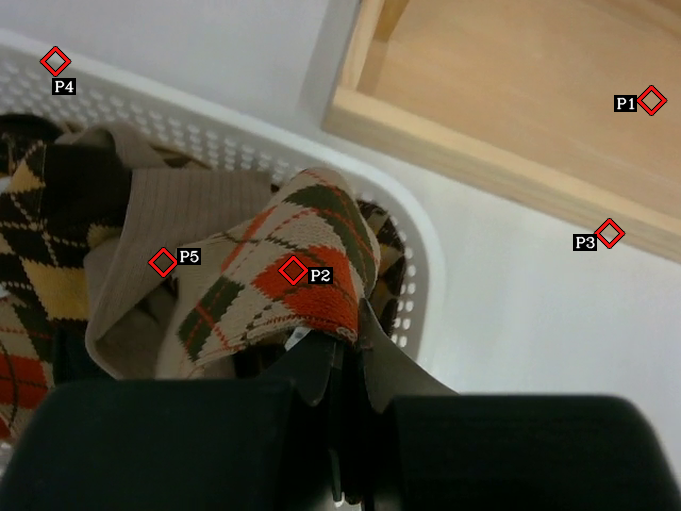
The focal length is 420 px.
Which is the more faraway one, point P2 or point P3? point P3
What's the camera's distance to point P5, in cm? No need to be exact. 20 centimetres
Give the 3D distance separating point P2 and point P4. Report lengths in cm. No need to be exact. 20 centimetres
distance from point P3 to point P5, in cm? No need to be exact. 37 centimetres
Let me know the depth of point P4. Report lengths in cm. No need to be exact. 22 centimetres
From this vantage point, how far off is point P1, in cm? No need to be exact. 41 centimetres
